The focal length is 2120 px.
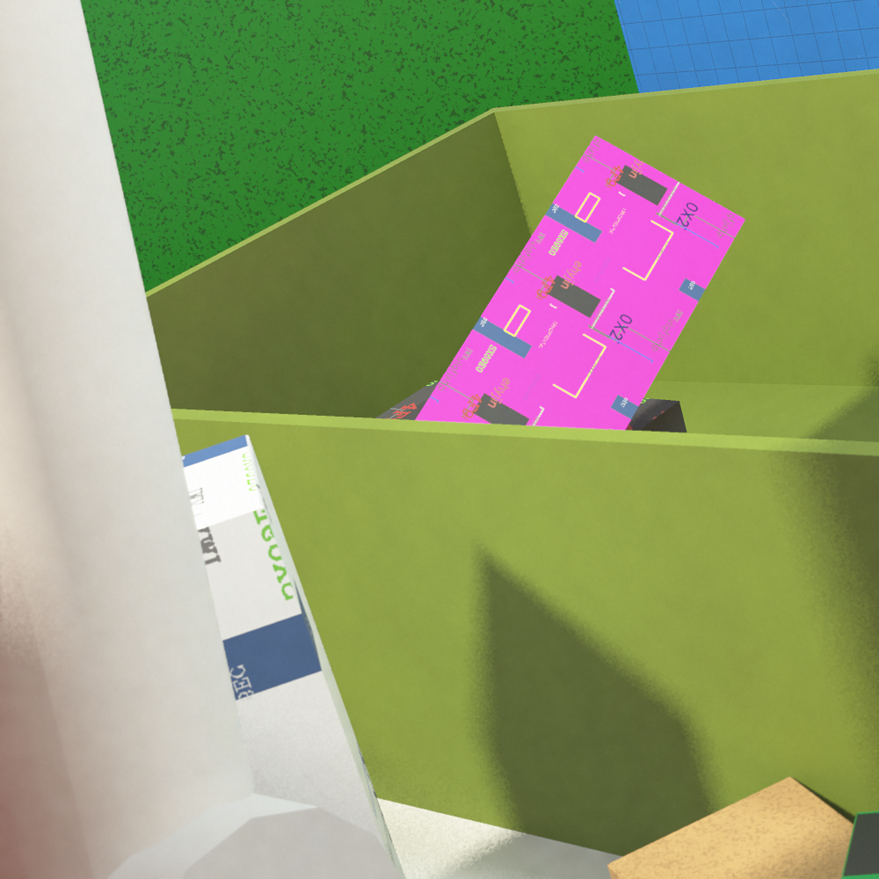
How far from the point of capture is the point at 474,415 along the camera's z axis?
0.845 metres

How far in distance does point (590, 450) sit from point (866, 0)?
0.893 m

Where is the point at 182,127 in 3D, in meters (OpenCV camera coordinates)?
(-0.535, -0.649, 4.423)

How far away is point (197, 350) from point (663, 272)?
280 mm

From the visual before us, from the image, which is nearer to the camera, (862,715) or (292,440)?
(862,715)

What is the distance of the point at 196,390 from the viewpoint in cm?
106.8

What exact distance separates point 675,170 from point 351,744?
21.20 inches

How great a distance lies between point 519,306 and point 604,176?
78 mm

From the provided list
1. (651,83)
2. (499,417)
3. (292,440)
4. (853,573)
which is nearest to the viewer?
(853,573)

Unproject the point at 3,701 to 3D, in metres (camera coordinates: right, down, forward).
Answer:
(-0.097, 0.058, 0.474)

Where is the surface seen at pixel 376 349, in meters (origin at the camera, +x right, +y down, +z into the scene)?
(-0.034, -0.049, 1.152)

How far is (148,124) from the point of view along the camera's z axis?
14.559ft

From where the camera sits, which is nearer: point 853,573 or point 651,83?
point 853,573

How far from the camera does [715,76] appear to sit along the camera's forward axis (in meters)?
1.623

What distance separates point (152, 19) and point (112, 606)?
13.136 ft

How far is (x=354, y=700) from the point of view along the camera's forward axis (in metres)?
0.845

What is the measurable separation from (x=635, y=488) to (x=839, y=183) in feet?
1.430

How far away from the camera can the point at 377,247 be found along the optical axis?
1.150 meters

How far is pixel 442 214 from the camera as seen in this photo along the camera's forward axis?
1.182 metres

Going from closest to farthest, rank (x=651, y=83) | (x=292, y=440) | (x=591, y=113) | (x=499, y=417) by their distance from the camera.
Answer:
1. (x=292, y=440)
2. (x=499, y=417)
3. (x=591, y=113)
4. (x=651, y=83)

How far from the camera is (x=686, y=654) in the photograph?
69.8 cm

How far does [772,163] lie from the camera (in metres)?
1.089
